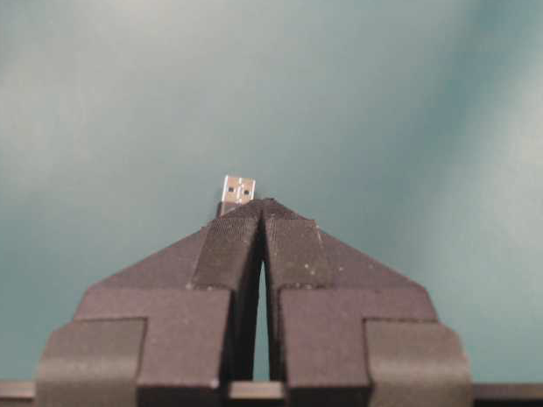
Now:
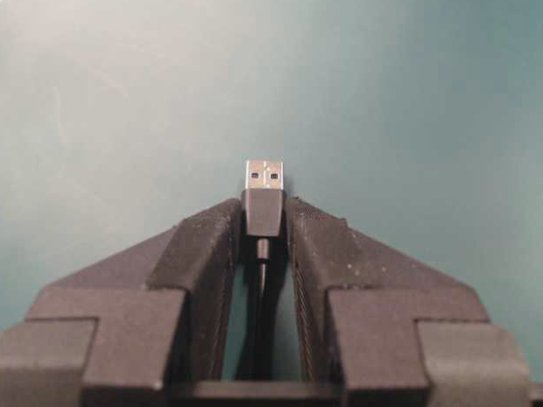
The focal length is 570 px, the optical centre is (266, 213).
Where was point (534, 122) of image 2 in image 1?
[442, 222]
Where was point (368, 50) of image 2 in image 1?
[338, 140]
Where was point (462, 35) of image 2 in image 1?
[407, 145]
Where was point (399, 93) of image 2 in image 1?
[354, 179]
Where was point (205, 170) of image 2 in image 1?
[203, 207]
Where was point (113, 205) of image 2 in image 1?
[130, 219]
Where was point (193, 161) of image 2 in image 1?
[195, 198]
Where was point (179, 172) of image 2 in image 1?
[183, 205]
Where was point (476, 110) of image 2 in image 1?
[404, 204]
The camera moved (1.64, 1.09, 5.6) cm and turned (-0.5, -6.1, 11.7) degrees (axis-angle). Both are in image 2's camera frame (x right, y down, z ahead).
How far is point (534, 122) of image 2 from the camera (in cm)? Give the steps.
Same point in image 1: (442, 222)
Lens distortion: small
Without the rotation = (442, 222) rotated by (0.5, 6.1, -11.7) degrees = (508, 174)
Parallax in y = 174 − 122 = 52 px
Pixels from centre = 174 − 213 = -39 px
Depth = (focal length × move down − pixels from centre × move ahead) ÷ parallax = (570 × 1.09 − (-39) × 5.6) ÷ 52 = (621.3 − (-218.4)) ÷ 52 = 839.7 ÷ 52 = 16.1 cm
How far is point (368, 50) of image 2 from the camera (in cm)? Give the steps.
Same point in image 1: (338, 140)
Lens distortion: small
Without the rotation = (338, 140) rotated by (0.5, 6.1, -11.7) degrees = (383, 114)
Parallax in y = 114 − 50 = 64 px
Pixels from centre = 114 − 213 = -99 px
Depth = (focal length × move down − pixels from centre × move ahead) ÷ parallax = (570 × 1.09 − (-99) × 5.6) ÷ 64 = (621.3 − (-554.4)) ÷ 64 = 1175.7 ÷ 64 = 18.4 cm
